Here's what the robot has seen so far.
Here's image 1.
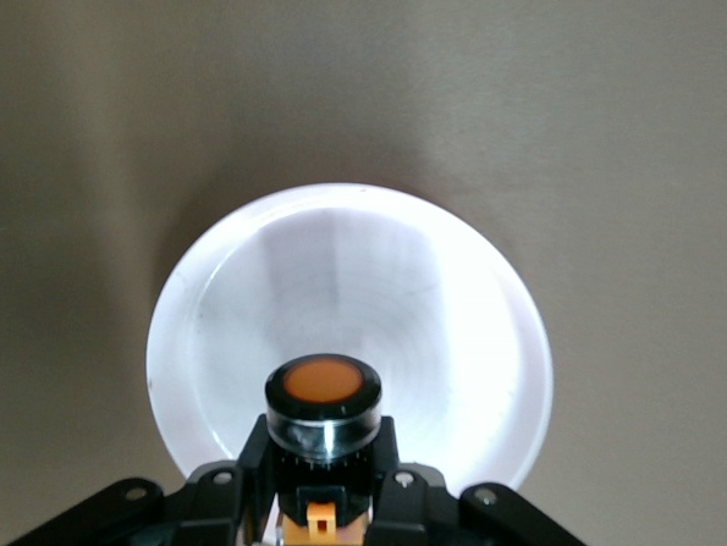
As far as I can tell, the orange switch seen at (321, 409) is 12.5 cm from the camera.
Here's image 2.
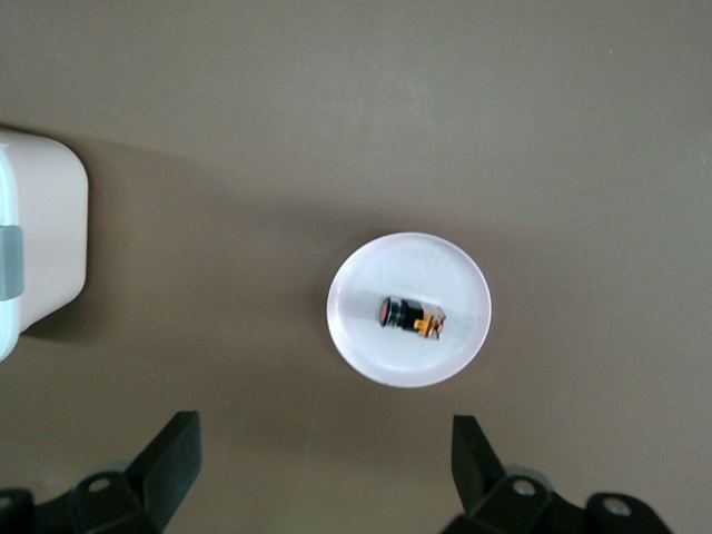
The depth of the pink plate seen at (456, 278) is 49.0 cm.
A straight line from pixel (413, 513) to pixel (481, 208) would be 41.2 cm long.
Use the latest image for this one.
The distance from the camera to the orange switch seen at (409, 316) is 46.9 cm.
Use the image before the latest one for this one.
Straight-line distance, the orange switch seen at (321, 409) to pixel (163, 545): 4.7 cm.
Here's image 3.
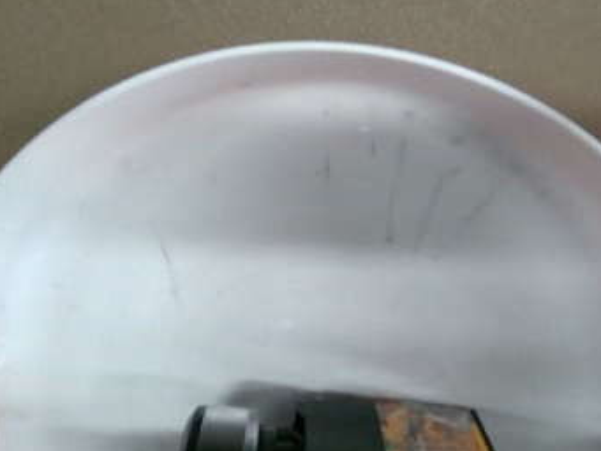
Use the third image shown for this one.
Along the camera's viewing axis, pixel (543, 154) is 13.6 cm out.
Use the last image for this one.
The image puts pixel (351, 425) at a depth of 15.0 cm.
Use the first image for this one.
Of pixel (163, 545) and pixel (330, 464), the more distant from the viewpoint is pixel (330, 464).
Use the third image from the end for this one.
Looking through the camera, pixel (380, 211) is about 20.7 cm away.
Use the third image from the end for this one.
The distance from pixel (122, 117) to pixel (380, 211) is 12.7 cm.
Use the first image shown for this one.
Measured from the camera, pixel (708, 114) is 19.8 cm away.
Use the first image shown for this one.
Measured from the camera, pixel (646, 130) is 20.1 cm away.
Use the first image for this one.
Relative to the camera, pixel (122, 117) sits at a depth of 21.5 cm.
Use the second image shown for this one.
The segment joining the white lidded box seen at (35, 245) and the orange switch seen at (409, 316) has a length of 37.2 cm.
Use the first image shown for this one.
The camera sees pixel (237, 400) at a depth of 23.7 cm.
